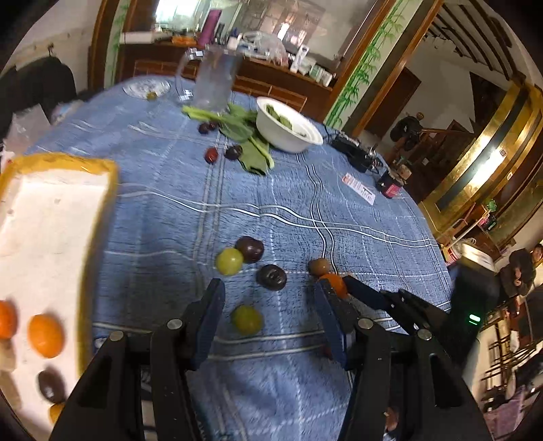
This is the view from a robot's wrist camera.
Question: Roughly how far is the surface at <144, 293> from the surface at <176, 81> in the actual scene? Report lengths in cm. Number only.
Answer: 37.7

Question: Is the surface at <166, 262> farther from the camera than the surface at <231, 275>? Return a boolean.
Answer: false

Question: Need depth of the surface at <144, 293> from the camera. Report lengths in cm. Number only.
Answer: 14.8

